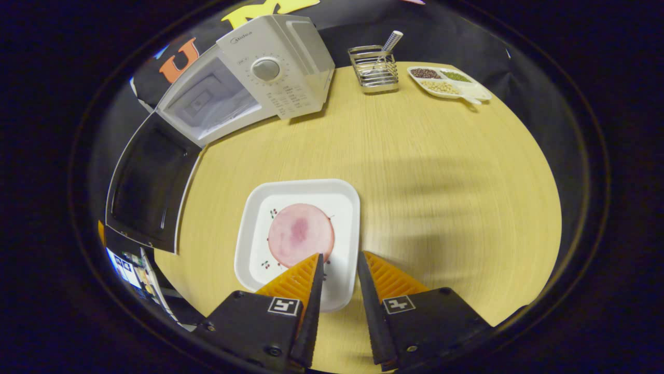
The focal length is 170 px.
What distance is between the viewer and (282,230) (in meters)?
0.172

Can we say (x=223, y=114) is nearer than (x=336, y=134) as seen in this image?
No

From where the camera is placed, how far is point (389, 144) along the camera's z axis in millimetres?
189

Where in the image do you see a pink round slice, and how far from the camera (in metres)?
(301, 234), 0.164 metres

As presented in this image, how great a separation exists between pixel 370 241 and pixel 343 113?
0.220 m

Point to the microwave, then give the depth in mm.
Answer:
(270, 78), 163 mm

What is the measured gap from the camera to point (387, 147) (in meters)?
0.188

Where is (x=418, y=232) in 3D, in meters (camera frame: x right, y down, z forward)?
(0.079, 0.044, 0.136)

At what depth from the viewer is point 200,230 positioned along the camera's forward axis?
23.7cm

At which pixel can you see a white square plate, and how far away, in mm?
(249, 228), 185 mm

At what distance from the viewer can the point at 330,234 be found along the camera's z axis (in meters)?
0.157

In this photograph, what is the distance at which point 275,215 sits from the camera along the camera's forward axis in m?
0.190

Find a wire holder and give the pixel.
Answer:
[374, 70]

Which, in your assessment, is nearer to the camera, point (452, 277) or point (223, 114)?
point (452, 277)

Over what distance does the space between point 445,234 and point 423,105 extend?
0.214 m

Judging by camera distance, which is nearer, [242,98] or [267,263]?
[267,263]

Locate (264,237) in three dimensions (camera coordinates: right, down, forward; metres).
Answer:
(-0.084, 0.064, 0.181)

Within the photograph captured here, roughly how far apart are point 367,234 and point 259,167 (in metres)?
0.203

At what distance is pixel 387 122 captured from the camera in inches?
8.10

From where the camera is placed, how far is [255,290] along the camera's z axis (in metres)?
0.136

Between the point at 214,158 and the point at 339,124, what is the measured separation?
0.322 m
